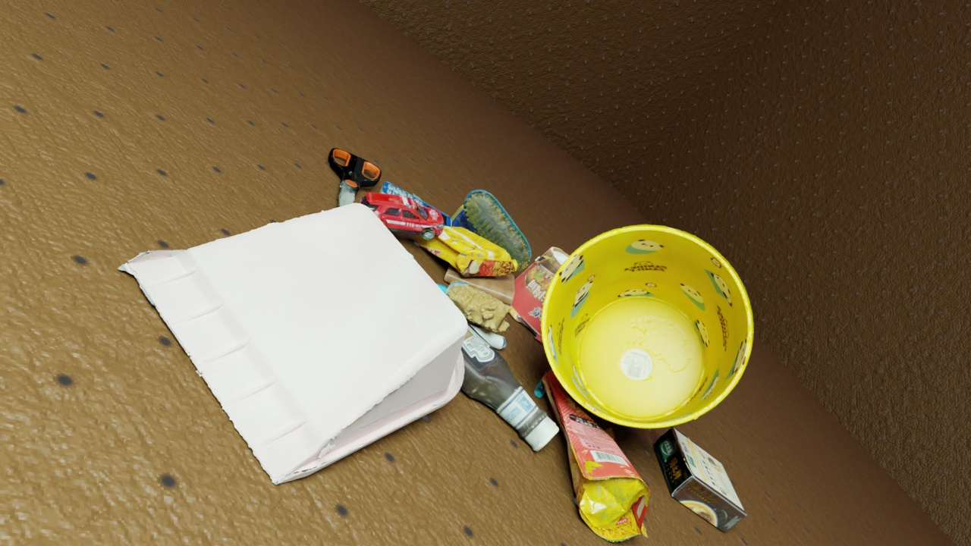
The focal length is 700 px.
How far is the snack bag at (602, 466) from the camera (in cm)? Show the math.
Opposite edges: (553, 373), (600, 537)
True size ≈ 19.3 cm
Size in the image = √((600 − 553)² + (537 − 373)²) = 171 px
Depth = focal length × true size ÷ size in the image = 700 × 19.3 ÷ 171 = 79.0 cm
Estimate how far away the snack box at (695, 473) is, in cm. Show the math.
Opposite edges: (654, 446), (746, 515)
True size ≈ 15.9 cm
Size in the image = √((746 − 654)² + (515 − 446)²) = 115 px
Depth = focal length × true size ÷ size in the image = 700 × 15.9 ÷ 115 = 96.8 cm
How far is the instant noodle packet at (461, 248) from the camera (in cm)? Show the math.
Opposite edges: (417, 240), (518, 267)
True size ≈ 15.0 cm
Size in the image = √((518 − 417)² + (267 − 240)²) = 105 px
Depth = focal length × true size ÷ size in the image = 700 × 15.0 ÷ 105 = 100.0 cm
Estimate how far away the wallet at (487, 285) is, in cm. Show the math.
Opposite edges: (447, 269), (514, 293)
True size ≈ 10.3 cm
Size in the image = √((514 − 447)² + (293 − 269)²) = 71 px
Depth = focal length × true size ÷ size in the image = 700 × 10.3 ÷ 71 = 101.5 cm
